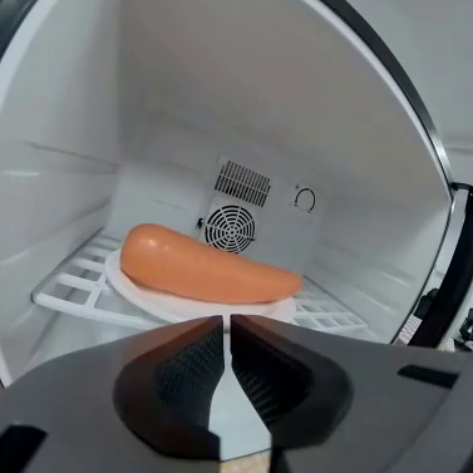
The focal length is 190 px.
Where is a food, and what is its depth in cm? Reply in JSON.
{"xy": [159, 257], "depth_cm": 12.0}
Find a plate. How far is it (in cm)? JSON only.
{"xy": [173, 309], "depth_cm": 12.9}
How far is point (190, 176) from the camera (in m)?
0.239
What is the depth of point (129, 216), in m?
0.227
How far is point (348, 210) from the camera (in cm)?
28.4
